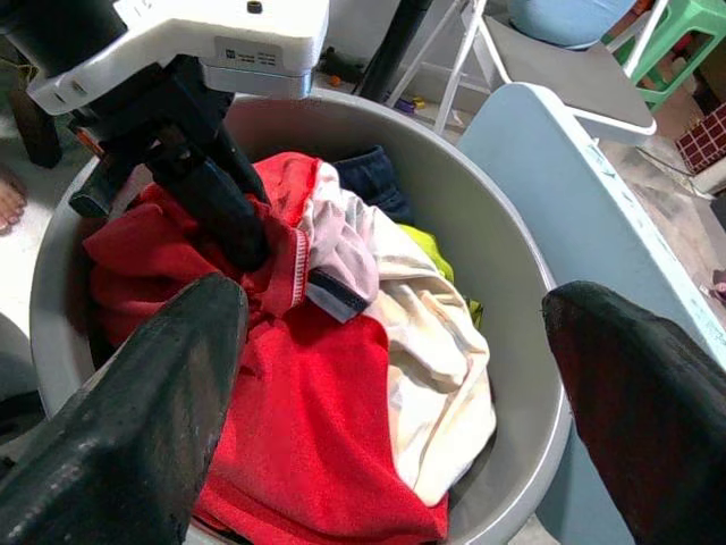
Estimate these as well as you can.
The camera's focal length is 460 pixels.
Q: Straight-line distance, pixel <601, 85> to the basin at <517, 283>? Use centimeters.
A: Roughly 83.5 cm.
Q: Estimate how far pixel <430, 134> lies from pixel <298, 43> in the physical scene. Use centimeters.
A: They're about 25.5 cm apart.
Q: Which sits closer to the camera, pixel <120, 245> or pixel <523, 240>, in this frame?
A: Pixel <120, 245> is the nearer one.
Q: Now determine: pixel <190, 224> or the basin at <517, 283>, which is farther from the camera?
A: The basin at <517, 283> is more distant.
